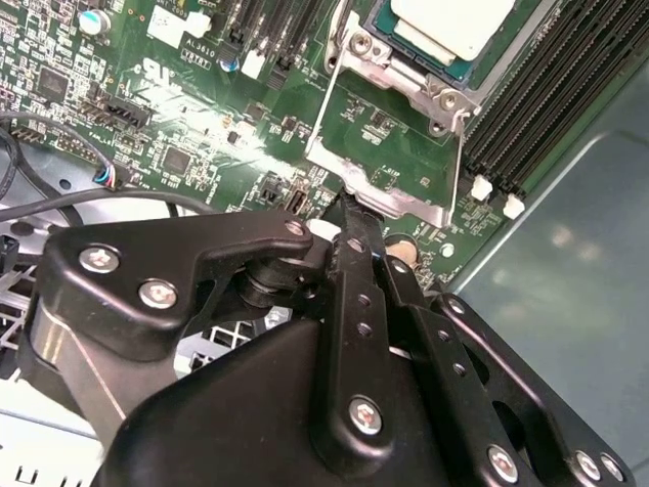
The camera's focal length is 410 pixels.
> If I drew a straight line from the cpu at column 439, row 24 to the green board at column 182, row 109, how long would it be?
11cm
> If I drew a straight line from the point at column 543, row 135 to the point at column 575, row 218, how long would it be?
4cm
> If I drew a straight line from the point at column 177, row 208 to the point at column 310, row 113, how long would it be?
9cm
